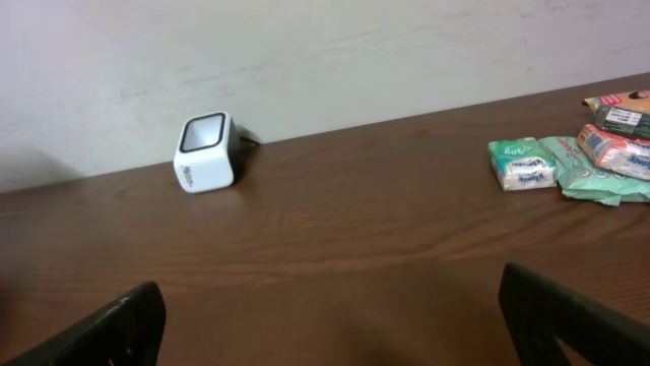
What lateral offset separates the dark green Zam-Buk box located at (626, 122) from the gripper's fingertips? (in millimetres) Number only. Count right as positive. Answer: 301
Would the gripper still be short of the dark green Zam-Buk box located at (626, 122) after advancing 100 millimeters in the direction it points? Reply YES or NO. Answer: YES
Sideways, where's the teal packet located at (587, 183) compared to the fingertips? (in millimetres) Number only. Positive means right. Answer: 259
In gripper-forward terms, how far away is the teal packet located at (587, 183) from the tips? (in millimetres) Number only. Answer: 220
